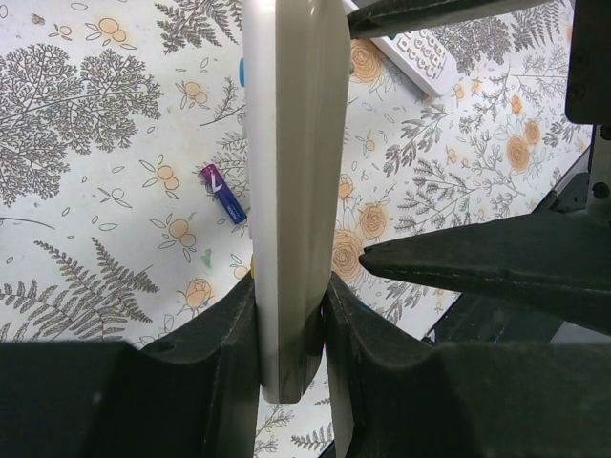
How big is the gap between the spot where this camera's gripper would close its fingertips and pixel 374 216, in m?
0.18

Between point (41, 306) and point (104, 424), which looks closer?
point (104, 424)

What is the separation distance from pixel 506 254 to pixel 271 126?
76mm

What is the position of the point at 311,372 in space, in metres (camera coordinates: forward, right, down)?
(0.128, 0.005, 0.048)

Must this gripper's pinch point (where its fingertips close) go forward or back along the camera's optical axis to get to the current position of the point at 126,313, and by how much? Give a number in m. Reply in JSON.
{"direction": "forward", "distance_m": 0.074}

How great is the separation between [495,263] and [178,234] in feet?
0.63

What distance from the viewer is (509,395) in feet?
0.10

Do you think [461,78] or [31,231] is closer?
[31,231]

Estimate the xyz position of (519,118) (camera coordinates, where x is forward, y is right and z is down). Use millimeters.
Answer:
(418, 250, -128)

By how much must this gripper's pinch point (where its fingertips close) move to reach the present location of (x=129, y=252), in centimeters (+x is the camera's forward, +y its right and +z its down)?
(7.7, -10.1, -0.6)

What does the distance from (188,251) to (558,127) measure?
464mm

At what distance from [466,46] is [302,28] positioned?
0.40 m

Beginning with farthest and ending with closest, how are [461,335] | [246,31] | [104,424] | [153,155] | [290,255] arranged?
1. [461,335]
2. [153,155]
3. [290,255]
4. [246,31]
5. [104,424]

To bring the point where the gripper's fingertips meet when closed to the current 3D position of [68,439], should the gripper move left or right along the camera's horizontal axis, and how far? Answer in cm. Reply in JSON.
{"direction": "left", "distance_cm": 1.7}

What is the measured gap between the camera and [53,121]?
21.3cm

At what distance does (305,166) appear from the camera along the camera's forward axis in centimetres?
7.9

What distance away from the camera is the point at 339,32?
0.07m

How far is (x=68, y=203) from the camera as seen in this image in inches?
8.40

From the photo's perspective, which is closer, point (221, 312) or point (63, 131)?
point (221, 312)

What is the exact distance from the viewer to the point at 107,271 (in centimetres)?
22.1

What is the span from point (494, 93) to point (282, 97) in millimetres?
412

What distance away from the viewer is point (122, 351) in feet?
0.12

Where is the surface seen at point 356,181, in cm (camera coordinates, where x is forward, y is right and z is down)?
(30.8, 4.8, -4.2)

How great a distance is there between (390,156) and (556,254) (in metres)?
0.24

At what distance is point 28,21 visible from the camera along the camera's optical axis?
21.0 centimetres

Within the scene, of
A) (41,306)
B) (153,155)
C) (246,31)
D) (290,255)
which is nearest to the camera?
(246,31)

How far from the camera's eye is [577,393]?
0.03 meters
